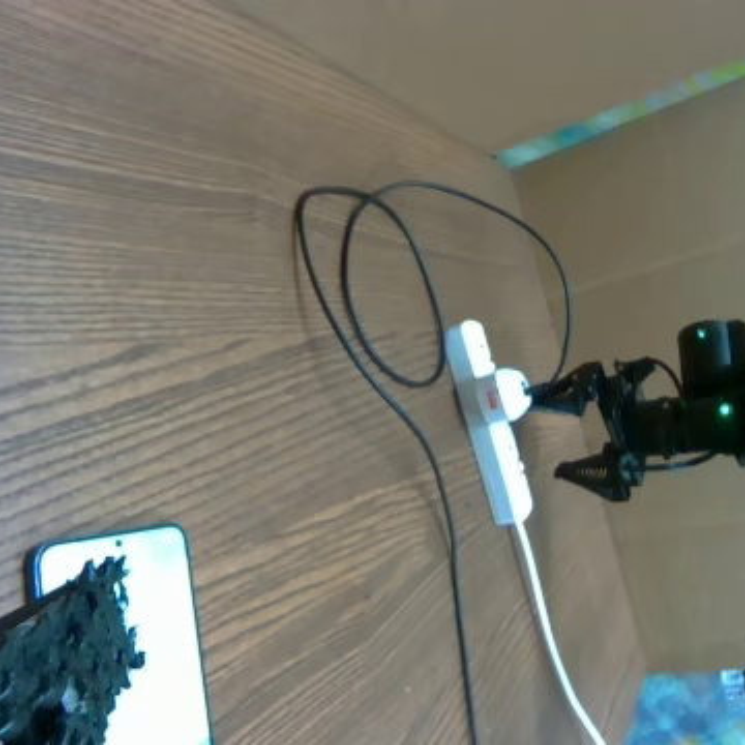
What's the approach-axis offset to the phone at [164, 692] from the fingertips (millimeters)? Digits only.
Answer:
135
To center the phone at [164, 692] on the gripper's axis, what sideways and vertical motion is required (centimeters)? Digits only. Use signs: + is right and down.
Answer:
-12.7, 18.7
